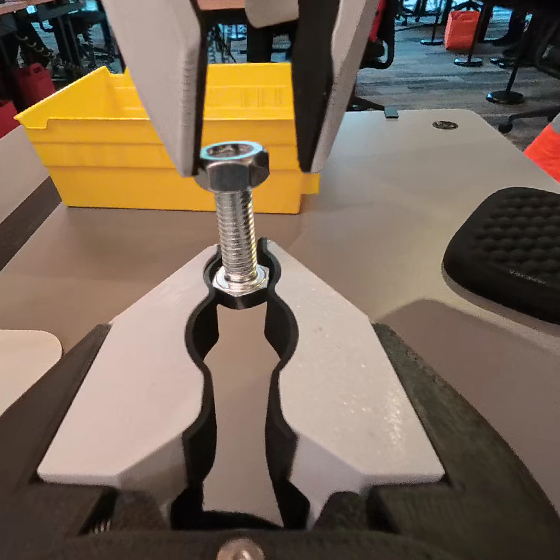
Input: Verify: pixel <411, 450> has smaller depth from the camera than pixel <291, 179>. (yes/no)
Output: yes
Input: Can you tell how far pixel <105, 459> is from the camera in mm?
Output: 62 mm
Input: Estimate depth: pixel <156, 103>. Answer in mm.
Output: 81 mm
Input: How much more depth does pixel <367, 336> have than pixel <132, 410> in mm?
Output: 22 mm
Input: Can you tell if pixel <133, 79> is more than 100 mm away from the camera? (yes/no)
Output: no
